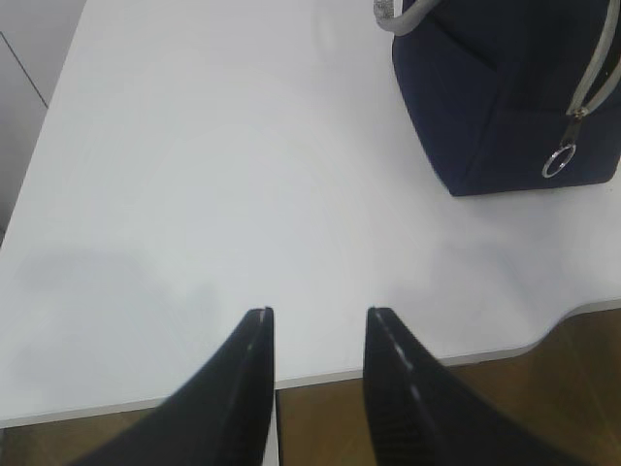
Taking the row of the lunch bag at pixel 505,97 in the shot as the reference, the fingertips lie below it.
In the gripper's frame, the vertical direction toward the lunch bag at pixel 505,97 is up.
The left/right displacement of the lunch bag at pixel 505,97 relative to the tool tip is 13 cm to the right.
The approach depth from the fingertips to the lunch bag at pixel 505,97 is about 24 cm.
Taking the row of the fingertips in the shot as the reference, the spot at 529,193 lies above it.
